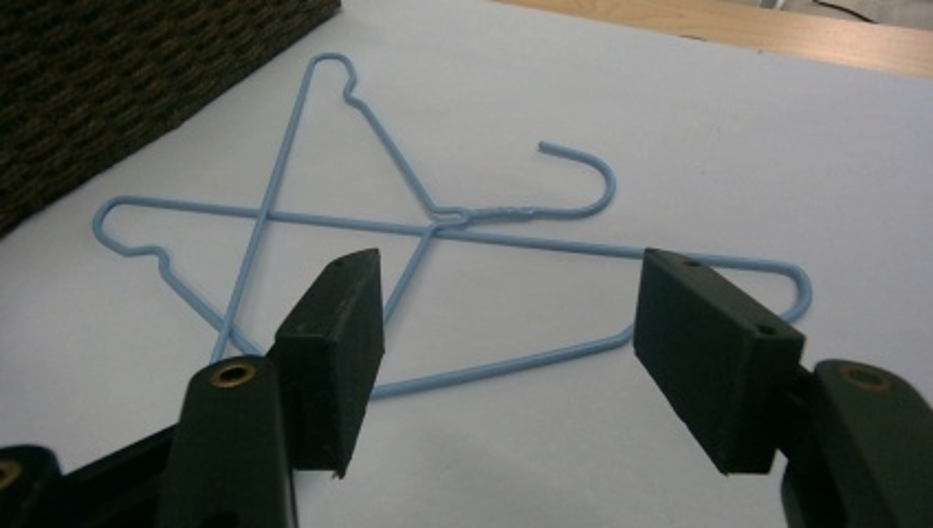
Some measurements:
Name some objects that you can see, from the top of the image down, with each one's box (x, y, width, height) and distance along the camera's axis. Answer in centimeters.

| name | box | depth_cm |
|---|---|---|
| brown wicker basket | [0, 0, 339, 238] | 30.1 |
| blue wire hanger | [92, 53, 720, 345] | 26.2 |

